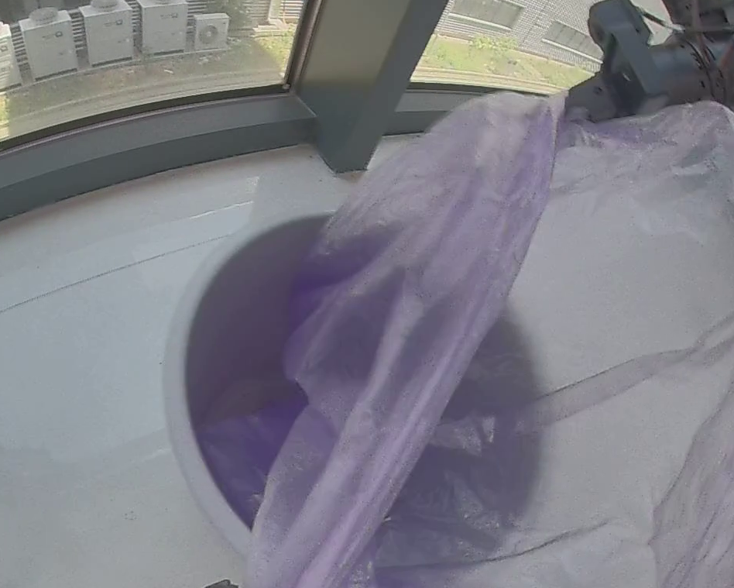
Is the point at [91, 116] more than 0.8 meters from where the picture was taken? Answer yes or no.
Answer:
No
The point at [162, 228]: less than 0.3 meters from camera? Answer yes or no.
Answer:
No
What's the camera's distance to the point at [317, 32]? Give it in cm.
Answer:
I'd say 53.9 centimeters.
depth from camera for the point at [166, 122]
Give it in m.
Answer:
About 0.495 meters.
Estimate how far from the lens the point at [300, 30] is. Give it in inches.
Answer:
21.6 inches or so.
